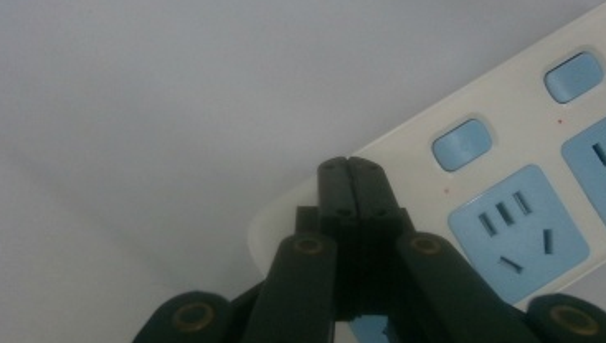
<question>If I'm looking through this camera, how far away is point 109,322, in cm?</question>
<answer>14.4</answer>
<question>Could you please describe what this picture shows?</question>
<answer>A black gripper is positioned over a white power strip with blue switches and sockets, which rests on a plain pale surface.</answer>
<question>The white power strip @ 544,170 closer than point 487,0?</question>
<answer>Yes.</answer>
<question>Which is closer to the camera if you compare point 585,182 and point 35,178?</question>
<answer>point 585,182</answer>
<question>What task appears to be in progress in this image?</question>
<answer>The gripper appears to be interacting with a power strip, although the exact task is unclear.</answer>
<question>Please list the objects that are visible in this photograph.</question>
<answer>Power strip, black gripper, pale surface.</answer>
